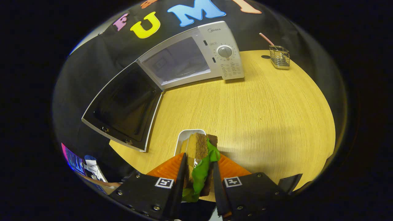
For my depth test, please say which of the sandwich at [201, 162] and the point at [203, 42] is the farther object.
the point at [203, 42]
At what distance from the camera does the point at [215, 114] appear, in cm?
around 27.7 cm
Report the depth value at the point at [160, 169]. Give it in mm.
around 86 mm
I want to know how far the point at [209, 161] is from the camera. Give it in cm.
around 10.7 cm
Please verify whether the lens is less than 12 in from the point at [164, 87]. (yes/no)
no
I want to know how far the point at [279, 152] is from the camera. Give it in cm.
around 14.0 cm
